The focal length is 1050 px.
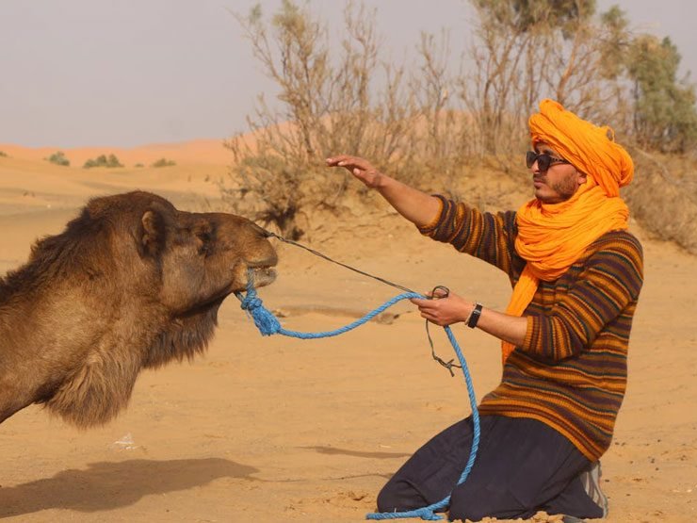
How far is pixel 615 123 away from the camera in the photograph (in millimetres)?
21064

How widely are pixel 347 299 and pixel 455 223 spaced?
28.9 ft

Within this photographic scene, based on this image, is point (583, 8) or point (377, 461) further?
point (583, 8)

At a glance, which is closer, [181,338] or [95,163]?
[181,338]

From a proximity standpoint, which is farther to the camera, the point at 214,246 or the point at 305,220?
the point at 305,220

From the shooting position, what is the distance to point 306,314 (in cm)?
1273

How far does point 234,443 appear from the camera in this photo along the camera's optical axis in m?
7.65

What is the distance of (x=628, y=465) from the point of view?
23.0ft

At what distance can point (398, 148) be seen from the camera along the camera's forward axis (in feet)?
63.7

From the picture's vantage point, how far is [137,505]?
18.9ft

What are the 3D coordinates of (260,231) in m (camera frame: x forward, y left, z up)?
(5.22, 0.44, 0.15)

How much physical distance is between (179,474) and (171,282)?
2.04 m

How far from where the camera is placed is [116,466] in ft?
22.5

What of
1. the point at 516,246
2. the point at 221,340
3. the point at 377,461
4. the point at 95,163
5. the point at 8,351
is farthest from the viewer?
the point at 95,163

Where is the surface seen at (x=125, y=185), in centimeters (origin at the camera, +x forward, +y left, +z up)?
(4867, 1039, 356)

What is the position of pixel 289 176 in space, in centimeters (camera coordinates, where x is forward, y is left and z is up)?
(1867, 105, 151)

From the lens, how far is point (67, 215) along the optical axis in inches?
1070

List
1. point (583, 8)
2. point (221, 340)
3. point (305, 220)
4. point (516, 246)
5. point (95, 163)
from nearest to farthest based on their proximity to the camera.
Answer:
point (516, 246), point (221, 340), point (305, 220), point (583, 8), point (95, 163)

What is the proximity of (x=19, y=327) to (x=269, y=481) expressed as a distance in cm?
220

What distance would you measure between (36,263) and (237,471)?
2.34 metres

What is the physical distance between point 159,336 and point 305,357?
18.4 ft

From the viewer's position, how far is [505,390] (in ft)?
18.8

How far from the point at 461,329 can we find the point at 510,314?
681cm
